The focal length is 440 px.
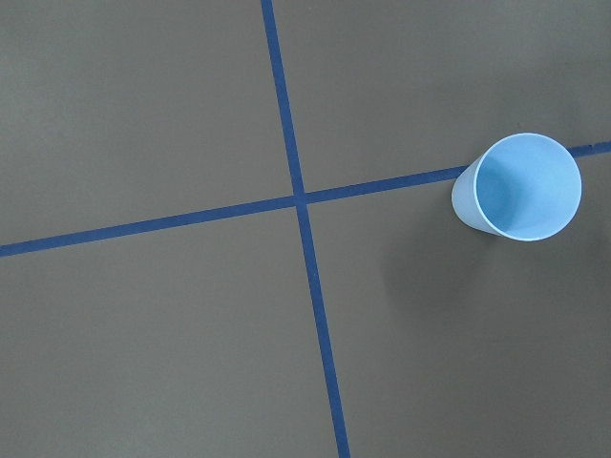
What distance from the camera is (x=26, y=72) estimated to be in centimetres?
40.8

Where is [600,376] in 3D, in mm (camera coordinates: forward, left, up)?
(395, -264, -131)

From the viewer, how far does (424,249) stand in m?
0.40

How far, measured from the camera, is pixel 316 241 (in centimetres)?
40.0

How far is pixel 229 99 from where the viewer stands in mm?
405

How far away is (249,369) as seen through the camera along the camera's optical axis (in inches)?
15.65

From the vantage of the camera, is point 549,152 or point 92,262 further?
point 92,262

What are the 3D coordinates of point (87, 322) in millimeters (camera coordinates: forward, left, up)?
(401, 197, -84)

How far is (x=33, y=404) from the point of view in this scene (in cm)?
39.9

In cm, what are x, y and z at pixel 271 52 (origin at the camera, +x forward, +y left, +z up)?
(40.5, 3.1, 16.3)

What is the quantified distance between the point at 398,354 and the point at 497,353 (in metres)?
0.09

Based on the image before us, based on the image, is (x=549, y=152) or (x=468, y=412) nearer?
(x=549, y=152)

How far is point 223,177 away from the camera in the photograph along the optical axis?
0.40 m

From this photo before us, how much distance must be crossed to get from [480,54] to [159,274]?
353 millimetres

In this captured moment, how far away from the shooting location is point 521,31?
403 millimetres

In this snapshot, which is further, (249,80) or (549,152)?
(249,80)

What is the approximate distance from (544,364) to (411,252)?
155 millimetres

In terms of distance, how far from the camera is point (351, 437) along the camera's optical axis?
1.297 ft

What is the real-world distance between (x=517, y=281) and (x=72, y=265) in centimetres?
40.3

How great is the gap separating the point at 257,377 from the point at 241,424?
0.04 m

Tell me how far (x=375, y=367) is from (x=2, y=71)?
1.438 feet
